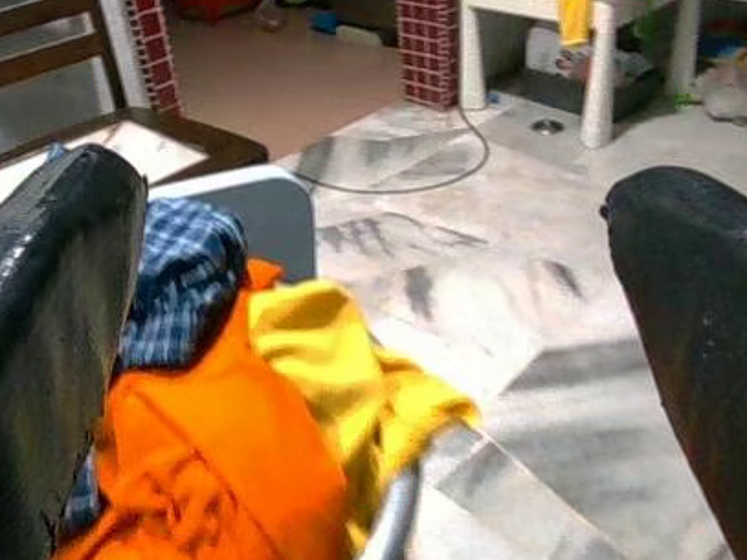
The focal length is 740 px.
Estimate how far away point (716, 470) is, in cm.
7.8
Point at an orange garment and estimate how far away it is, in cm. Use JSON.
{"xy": [221, 480], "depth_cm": 38.4}
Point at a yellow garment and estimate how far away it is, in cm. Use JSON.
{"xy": [377, 403], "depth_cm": 43.8}
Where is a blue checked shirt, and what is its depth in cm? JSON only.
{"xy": [193, 241], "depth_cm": 46.5}
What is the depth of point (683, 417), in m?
0.085
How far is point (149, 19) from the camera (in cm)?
141.7
